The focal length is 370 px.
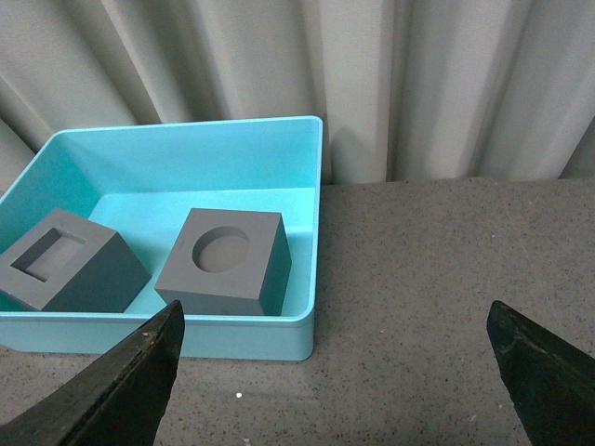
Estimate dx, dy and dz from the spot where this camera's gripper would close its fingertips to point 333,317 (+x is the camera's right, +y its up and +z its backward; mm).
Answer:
(26, -64, -254)

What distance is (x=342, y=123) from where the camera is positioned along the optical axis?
41.8cm

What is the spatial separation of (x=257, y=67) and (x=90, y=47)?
6.86 inches

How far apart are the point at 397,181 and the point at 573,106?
7.70 inches

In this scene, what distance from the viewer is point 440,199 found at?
0.439 m

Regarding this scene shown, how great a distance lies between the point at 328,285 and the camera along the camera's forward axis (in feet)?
1.237

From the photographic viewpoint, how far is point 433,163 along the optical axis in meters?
0.463

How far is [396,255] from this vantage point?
0.393m

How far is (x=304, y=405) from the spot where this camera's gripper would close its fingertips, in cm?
24.0

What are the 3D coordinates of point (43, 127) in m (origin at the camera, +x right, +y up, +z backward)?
(-0.306, 0.120, -0.440)

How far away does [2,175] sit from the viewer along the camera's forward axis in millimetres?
457

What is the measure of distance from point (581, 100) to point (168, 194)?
0.487 m

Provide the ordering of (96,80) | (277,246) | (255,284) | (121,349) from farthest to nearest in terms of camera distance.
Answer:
(96,80) → (277,246) → (255,284) → (121,349)

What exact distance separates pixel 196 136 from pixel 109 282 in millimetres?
186

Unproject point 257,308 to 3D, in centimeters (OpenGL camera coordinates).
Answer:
(-3.2, -6.4, -29.2)

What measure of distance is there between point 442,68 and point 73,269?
401 millimetres

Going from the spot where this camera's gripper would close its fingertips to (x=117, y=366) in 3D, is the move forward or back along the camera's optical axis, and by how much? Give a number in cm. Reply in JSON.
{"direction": "back", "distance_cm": 2.9}

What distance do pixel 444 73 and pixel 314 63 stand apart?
137 mm

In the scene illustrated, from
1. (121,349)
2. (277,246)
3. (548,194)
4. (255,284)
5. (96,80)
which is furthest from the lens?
(548,194)

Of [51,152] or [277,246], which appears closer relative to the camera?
[277,246]

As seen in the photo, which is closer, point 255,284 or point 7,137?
point 255,284

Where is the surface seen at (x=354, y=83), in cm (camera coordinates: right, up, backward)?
(5.7, 14.6, -37.3)

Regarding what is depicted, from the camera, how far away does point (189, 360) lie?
13.44 inches

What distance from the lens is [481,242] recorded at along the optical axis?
392 millimetres

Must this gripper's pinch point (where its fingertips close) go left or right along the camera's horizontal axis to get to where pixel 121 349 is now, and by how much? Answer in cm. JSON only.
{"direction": "left", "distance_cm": 4.5}

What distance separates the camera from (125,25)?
33.8cm

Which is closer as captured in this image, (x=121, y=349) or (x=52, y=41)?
(x=121, y=349)
